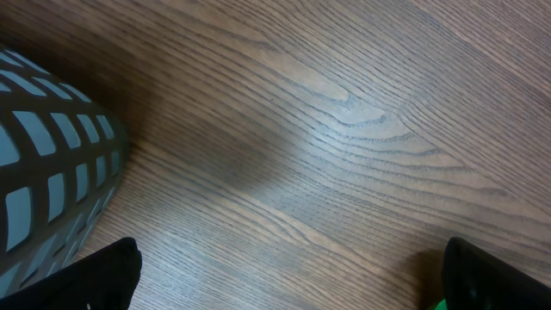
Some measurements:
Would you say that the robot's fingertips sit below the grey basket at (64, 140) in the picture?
Yes
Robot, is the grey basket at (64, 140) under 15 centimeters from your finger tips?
Yes
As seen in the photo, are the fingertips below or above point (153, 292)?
Above
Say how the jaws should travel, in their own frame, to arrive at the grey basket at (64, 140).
10.0 centimeters left / 2.1 centimeters up / 4.9 centimeters forward
